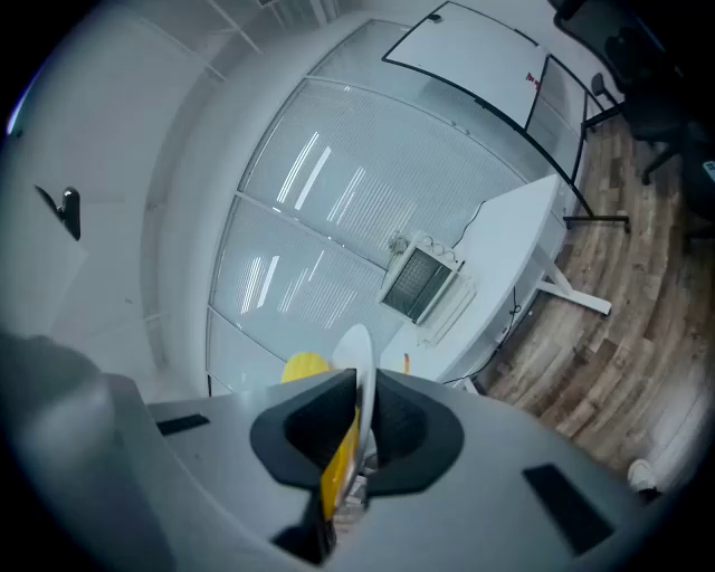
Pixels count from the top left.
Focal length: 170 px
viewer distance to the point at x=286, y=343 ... 126 cm
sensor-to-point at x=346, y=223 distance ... 101 cm
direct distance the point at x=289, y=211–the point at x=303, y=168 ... 31 cm
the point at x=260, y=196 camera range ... 103 cm
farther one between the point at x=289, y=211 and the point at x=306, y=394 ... the point at x=289, y=211
